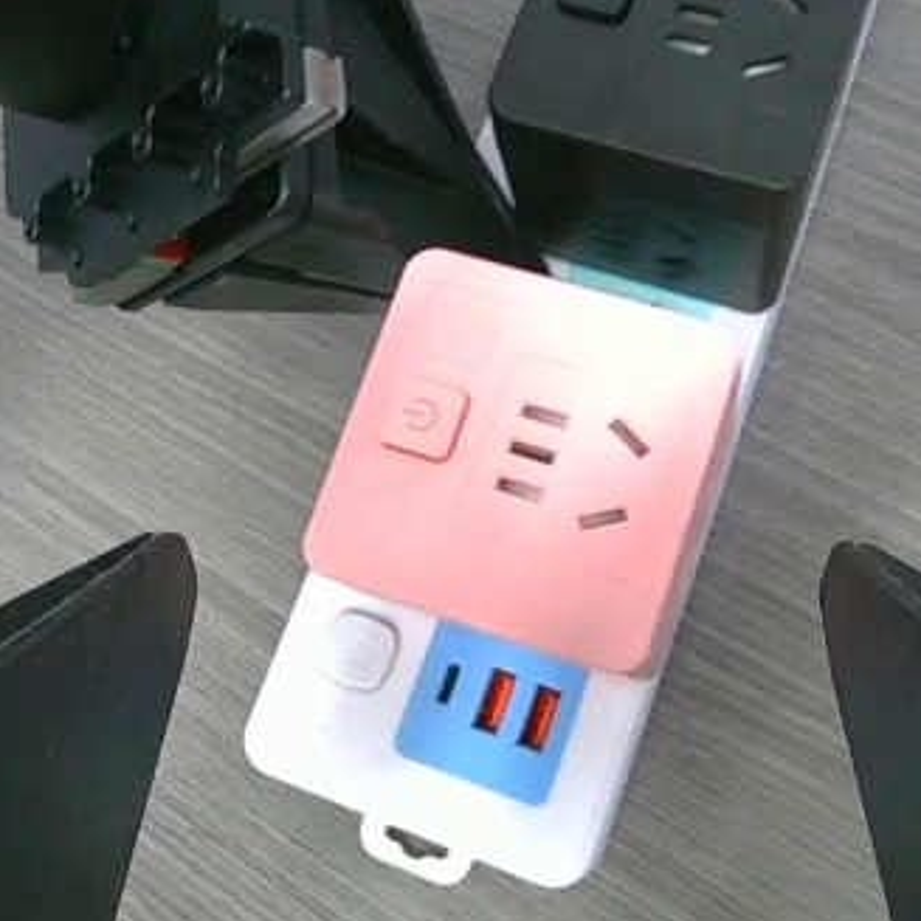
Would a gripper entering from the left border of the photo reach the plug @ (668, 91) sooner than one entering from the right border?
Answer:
No
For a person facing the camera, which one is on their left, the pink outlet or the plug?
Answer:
The plug
